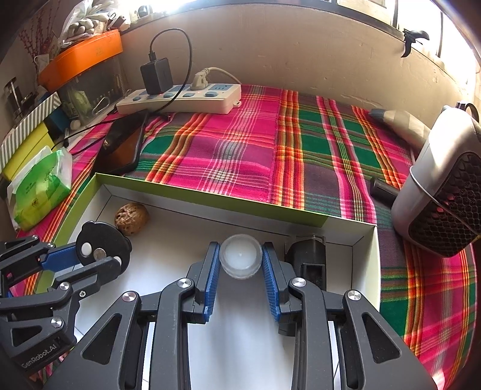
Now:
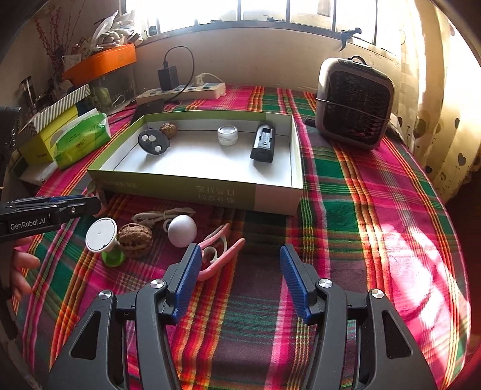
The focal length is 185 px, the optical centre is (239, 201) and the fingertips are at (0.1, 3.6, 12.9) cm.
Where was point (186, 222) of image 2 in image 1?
out of view
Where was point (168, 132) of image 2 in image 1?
[127, 230]
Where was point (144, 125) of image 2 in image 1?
[100, 191]
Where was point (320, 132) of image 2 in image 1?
[396, 228]
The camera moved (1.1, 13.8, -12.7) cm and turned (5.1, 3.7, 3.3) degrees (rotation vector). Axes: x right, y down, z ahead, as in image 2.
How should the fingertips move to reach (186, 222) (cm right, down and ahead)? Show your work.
In image 1: out of view, so can't triangulate
Depth by eye ≈ 13.7 cm
Right of the camera ≈ -4.1 cm
Down from the camera ≈ 1.6 cm
From the fingertips = (right, down, depth) − fingertips = (-4.1, 1.6, 13.7) − (0.1, 3.6, 12.9) = (-4.2, -2.0, 0.8) cm
Between the fingers? maybe
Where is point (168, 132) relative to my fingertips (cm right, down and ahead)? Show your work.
In image 1: (127, 230)
Lens distortion: too large to triangulate
Depth by eye ≈ 24.2 cm
Right of the camera ≈ -10.4 cm
Down from the camera ≈ -10.0 cm
From the fingertips = (right, down, depth) − fingertips = (-10.4, -10.0, 24.2) − (0.1, 3.6, 12.9) = (-10.5, -13.6, 11.3) cm
Between the fingers? no
